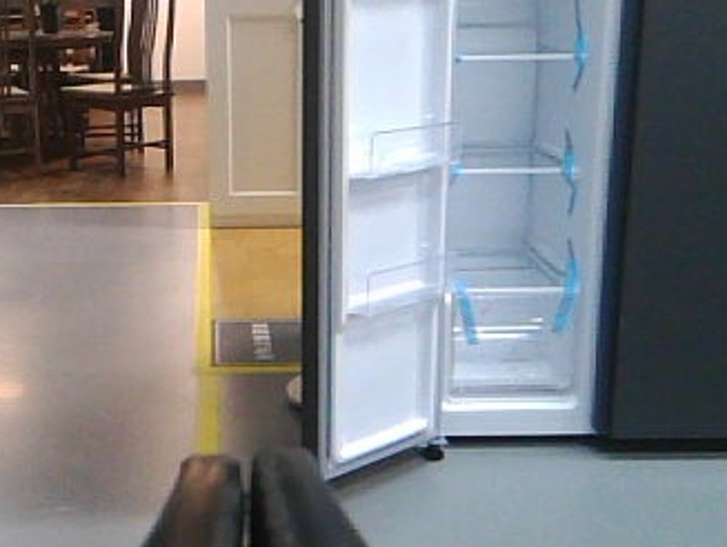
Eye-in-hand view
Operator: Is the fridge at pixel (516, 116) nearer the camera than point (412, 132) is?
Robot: no
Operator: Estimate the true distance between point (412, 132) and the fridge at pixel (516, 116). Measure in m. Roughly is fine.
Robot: approx. 0.71 meters
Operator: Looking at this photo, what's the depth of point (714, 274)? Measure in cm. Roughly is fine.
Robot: approx. 240 centimeters
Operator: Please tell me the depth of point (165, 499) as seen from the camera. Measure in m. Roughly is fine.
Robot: approx. 2.19 meters
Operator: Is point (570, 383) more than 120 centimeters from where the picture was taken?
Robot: yes
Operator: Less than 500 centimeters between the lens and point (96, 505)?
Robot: yes
